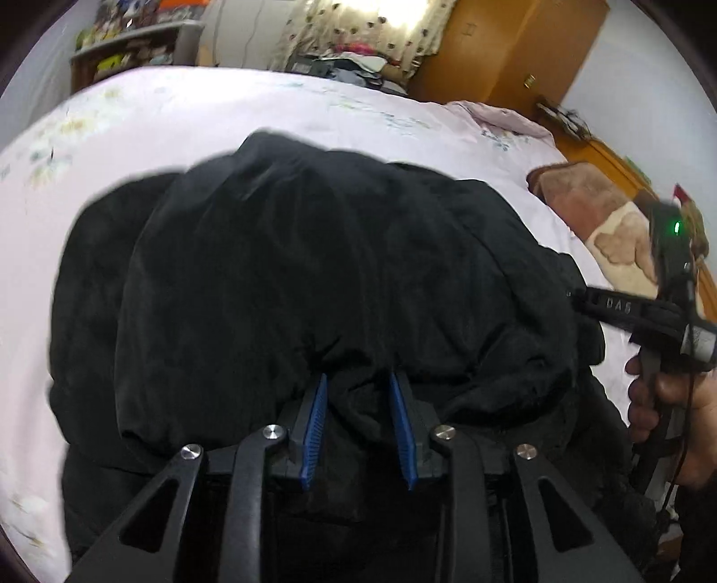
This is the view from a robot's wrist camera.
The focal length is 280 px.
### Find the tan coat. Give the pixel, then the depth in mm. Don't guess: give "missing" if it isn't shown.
missing

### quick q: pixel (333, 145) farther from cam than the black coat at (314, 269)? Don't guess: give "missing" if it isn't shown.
yes

